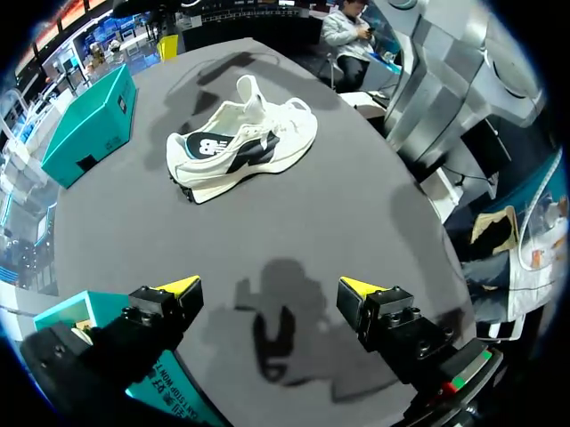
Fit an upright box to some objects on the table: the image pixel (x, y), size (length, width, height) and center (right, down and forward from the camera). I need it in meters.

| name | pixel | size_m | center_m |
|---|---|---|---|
| white sneaker | [256, 135] | [0.268, 0.099, 0.152] | [-0.056, -0.127, 0.278] |

